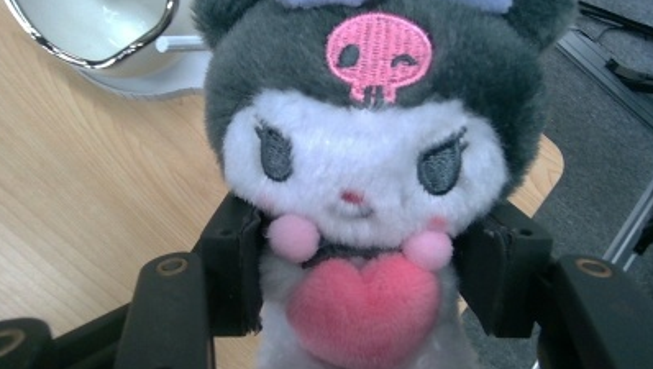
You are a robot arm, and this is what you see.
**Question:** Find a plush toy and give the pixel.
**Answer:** column 360, row 173

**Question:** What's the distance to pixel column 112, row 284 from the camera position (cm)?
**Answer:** 30.2

